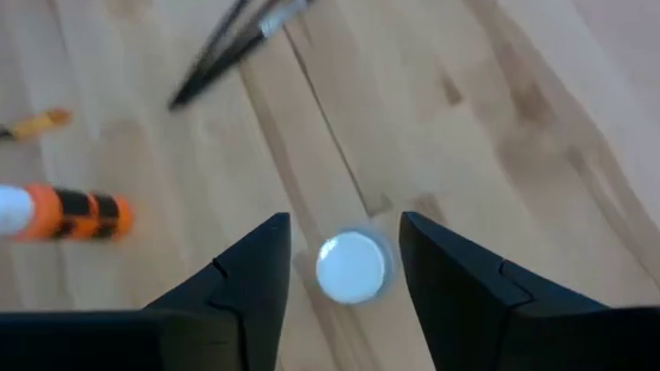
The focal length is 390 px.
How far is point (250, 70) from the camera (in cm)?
28.9
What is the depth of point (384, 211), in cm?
24.8
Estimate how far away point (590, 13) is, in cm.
24.4
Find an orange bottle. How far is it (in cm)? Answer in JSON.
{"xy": [36, 212], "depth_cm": 21.4}
